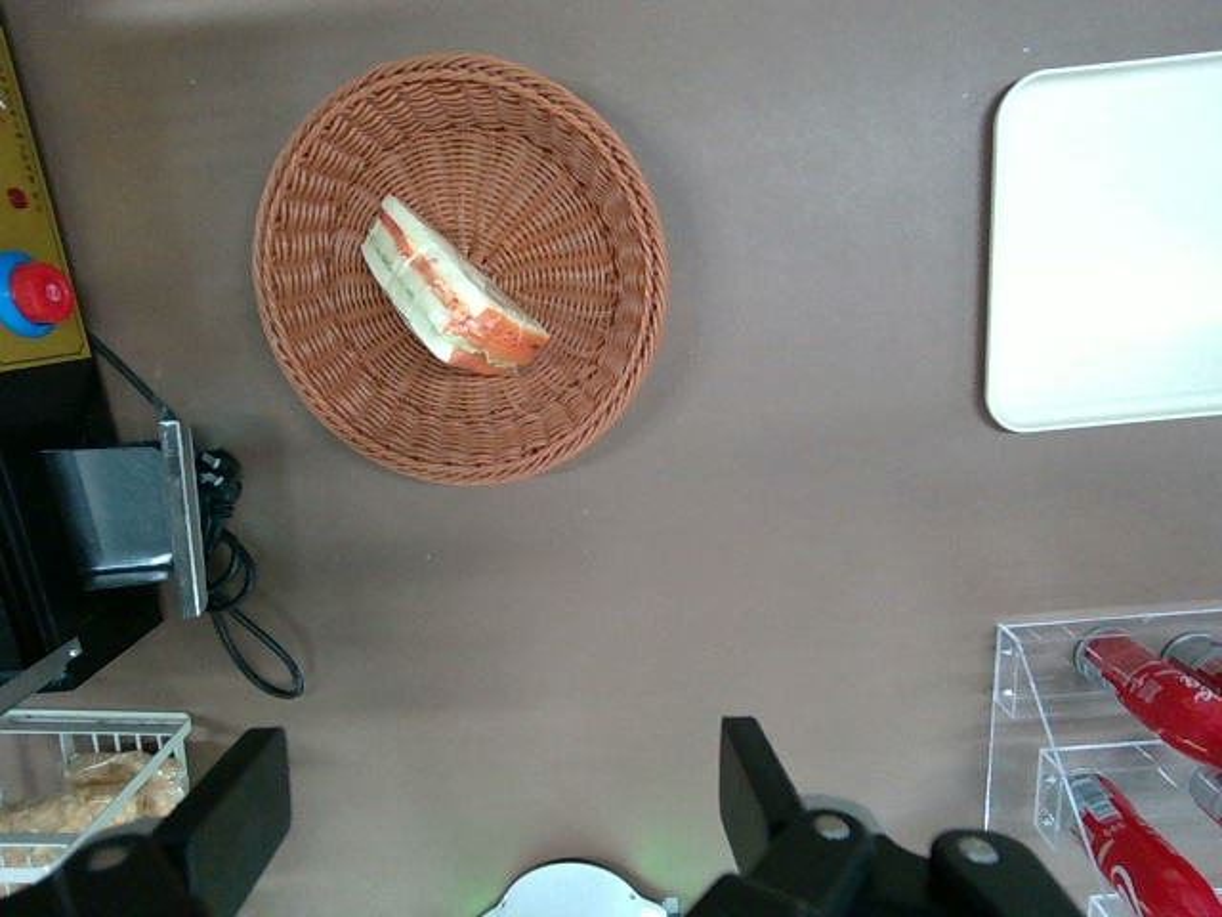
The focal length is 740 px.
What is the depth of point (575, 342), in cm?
57.3
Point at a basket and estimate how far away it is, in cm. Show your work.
Pixel: (575, 411)
Edges: (444, 57), (475, 482)
Size in pixels = √((475 - 444)² + (482 - 57)²) = 426 px
True size ≈ 29.2 cm
Distance from the camera = focal length · true size / size in pixels = 740 · 29.2 / 426 = 50.7 cm
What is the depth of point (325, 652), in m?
0.66
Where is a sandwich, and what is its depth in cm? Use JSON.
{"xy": [451, 291], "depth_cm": 46.9}
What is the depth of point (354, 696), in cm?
67.0
